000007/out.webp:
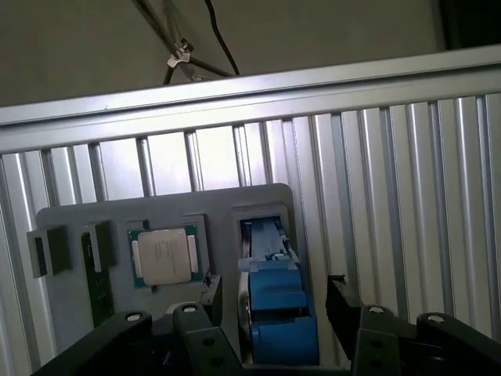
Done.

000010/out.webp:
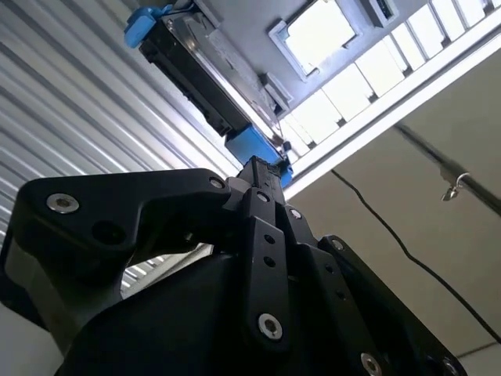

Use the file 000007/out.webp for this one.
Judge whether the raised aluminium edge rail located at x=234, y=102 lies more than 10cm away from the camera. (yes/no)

Yes

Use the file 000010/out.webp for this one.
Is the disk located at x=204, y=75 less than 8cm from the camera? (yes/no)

No

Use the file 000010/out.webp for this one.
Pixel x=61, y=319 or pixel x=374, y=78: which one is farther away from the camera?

pixel x=374, y=78

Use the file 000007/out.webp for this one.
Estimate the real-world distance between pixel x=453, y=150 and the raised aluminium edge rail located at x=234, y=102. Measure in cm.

18.4

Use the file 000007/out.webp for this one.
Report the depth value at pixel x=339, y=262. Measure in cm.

25.5

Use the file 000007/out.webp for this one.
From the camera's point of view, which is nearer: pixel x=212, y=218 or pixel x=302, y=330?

pixel x=302, y=330

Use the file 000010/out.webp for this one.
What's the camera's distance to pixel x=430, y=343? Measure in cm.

8.4

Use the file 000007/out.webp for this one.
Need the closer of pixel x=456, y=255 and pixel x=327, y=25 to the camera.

pixel x=456, y=255

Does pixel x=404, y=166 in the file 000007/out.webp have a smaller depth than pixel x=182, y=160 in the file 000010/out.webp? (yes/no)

Yes

